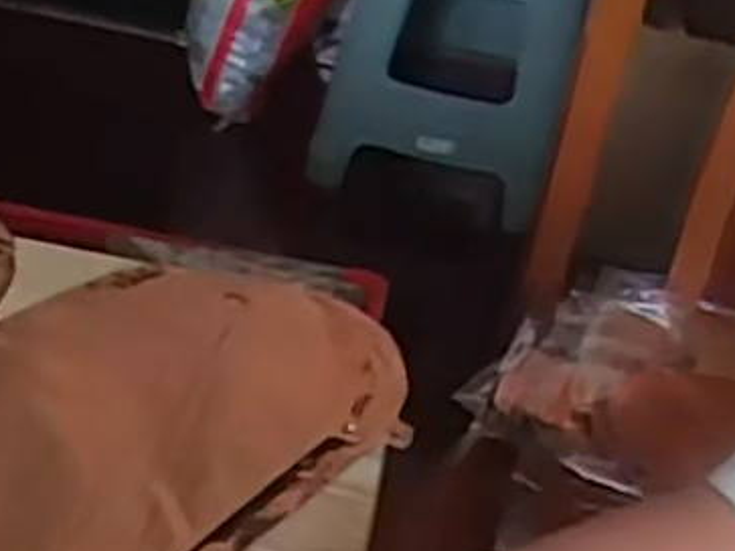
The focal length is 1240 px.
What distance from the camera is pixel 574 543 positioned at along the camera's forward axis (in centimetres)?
37.8

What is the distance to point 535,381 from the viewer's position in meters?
0.908

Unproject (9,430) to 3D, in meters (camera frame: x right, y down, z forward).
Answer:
(-0.141, 0.061, 0.475)

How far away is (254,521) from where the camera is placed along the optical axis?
457mm

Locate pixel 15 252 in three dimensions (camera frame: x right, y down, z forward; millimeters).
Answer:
(-164, -11, 564)

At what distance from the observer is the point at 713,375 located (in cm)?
96.6

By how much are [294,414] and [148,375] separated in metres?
0.060

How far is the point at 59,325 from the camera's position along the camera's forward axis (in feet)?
1.697

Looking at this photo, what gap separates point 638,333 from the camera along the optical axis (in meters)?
1.002

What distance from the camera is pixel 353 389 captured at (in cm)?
52.0

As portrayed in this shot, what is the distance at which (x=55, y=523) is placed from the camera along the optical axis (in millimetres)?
440

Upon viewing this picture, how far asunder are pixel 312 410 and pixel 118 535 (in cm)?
10.0

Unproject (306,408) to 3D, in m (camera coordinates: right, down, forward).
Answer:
(-0.025, 0.054, 0.501)

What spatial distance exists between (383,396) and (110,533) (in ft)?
0.453

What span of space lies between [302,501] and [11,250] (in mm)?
195

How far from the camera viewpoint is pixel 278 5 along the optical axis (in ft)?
7.699
